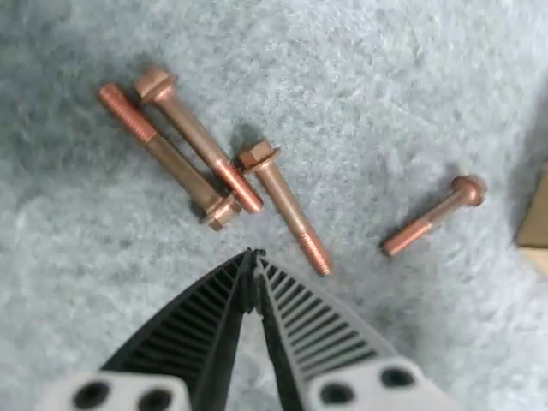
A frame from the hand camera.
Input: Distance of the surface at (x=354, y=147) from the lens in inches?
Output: 8
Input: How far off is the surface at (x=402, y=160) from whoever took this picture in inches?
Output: 9
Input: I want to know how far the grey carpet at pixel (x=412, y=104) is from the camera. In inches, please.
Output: 9
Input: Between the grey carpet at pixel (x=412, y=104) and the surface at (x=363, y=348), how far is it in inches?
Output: 7
